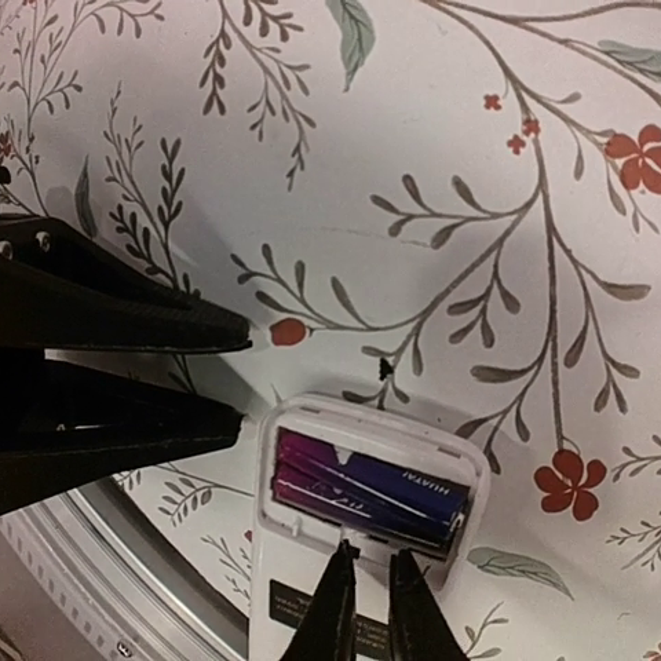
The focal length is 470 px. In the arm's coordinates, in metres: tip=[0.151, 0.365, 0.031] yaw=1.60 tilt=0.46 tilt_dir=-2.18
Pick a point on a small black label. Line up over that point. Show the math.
Small black label: at (289, 602)
Spot straight below the gripper: (383, 547)
Gap right in the image ≈ -0.026 m
Gap up in the image ≈ -0.025 m
Image right, in the arm's axes = (cos(yaw), sin(yaw)) = (cos(1.60), sin(1.60)) = (-0.029, 1.000)
Image up, in the arm's axes = (-sin(yaw), cos(yaw)) = (-1.000, -0.029)
Move = gap right · image right + gap up · image up = -0.026 · (-0.029, 1.000) + (-0.025) · (-1.000, -0.029) = (0.026, -0.025) m
Goal = tip + move = (0.151, 0.365) + (0.026, -0.025) = (0.177, 0.340) m
Length of the move = √(0.026² + (-0.025)²) = 0.036 m
Already lined up (within 0.02 m)? 0.036 ≥ 0.02, so no
